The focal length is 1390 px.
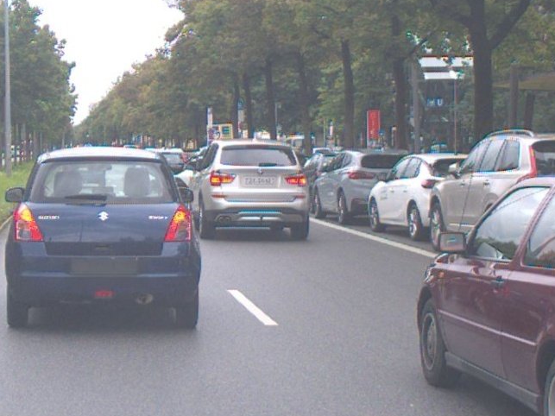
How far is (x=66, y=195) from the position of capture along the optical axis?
37.4ft

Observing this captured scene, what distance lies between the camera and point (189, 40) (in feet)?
218

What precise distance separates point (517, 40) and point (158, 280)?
78.4 ft

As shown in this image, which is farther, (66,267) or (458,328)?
(66,267)

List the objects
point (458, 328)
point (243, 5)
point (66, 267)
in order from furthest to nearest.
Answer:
point (243, 5) > point (66, 267) > point (458, 328)

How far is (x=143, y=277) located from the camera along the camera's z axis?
11.0 meters

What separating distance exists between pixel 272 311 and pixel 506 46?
2213 cm

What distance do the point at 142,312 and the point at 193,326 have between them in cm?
62

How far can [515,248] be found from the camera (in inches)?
325

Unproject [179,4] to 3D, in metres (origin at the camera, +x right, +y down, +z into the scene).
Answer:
(-5.22, -10.35, 74.09)

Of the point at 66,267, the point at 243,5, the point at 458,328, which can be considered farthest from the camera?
the point at 243,5

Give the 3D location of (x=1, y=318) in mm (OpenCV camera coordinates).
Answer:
(-2537, 970, 12691)

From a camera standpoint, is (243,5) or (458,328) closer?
(458,328)

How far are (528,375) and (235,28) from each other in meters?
46.5

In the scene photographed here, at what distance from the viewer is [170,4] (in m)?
73.7

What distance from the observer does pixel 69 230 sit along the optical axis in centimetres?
1099

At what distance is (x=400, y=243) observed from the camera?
22.9 meters

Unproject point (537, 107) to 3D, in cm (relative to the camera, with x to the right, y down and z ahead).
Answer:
(966, -363, 5372)

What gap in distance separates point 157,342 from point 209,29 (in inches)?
1987

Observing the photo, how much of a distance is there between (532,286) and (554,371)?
3.05 feet

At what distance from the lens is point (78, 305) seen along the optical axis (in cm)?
1102

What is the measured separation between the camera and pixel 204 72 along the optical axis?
2975 inches
